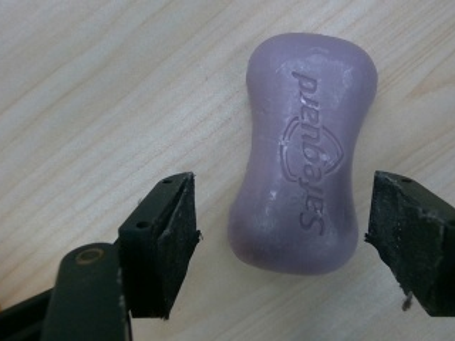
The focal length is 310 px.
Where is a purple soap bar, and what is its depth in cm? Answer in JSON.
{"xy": [312, 77], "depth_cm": 11.4}
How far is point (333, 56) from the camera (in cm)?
11.5
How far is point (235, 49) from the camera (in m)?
0.142
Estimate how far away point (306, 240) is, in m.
0.112
